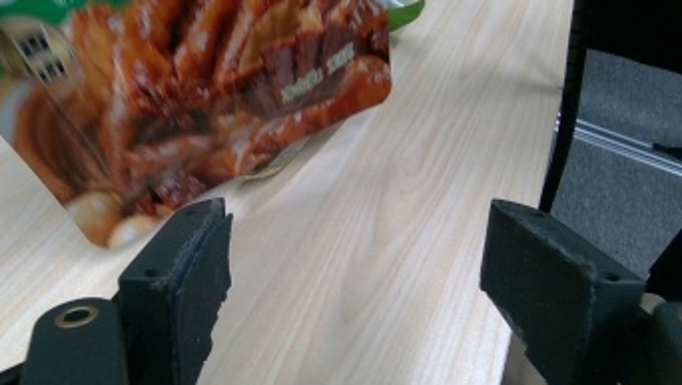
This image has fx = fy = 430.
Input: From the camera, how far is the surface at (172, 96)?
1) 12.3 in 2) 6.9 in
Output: 2)
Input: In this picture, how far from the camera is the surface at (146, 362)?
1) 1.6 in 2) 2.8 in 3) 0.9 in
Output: 2)
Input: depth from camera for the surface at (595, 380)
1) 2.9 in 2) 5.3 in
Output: 1)
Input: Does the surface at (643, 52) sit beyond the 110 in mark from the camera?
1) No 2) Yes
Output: 1)
